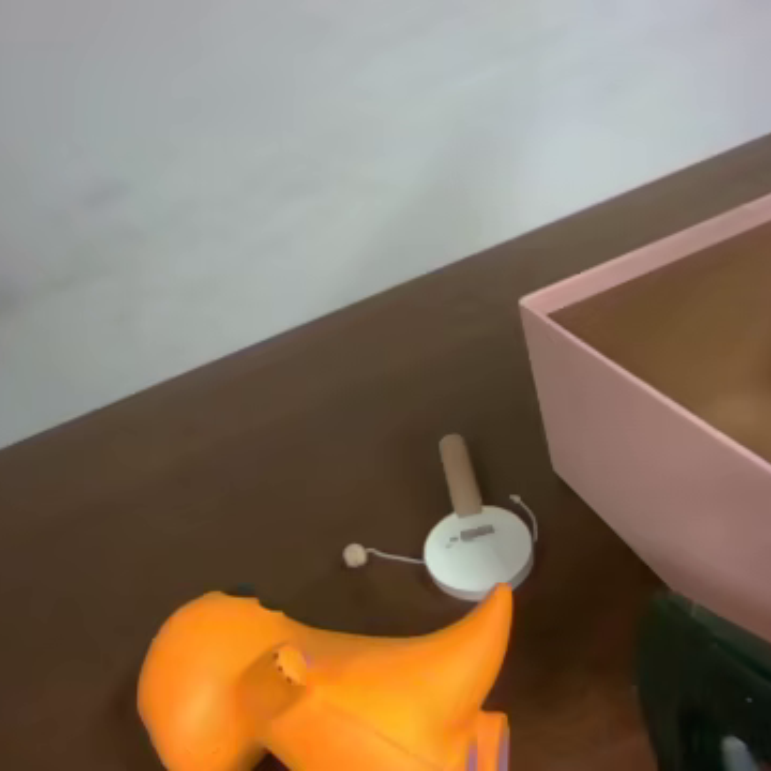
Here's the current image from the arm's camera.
Query: From the camera's viewpoint, would 'go right of the white disc at (480, 545)' be a good hint for finding the orange toy at (260, 684)? Answer in JSON.
Result: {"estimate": "no"}
Query: In OpenGL-style texture coordinates with v = 0 at the bottom of the image, which has the greater v, the orange toy at (260, 684) or the white disc at (480, 545)? Answer in JSON.
Result: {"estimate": "the white disc"}
Query: From which side should air be blown at the box at (761, 360) to move it toward the photo's middle, left or right? Answer in JSON.
Result: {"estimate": "right"}
Query: Which edge of the image, left or right, should be trimmed inward to remove the orange toy at (260, 684) while keeping the white disc at (480, 545)? Answer in JSON.
Result: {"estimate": "left"}
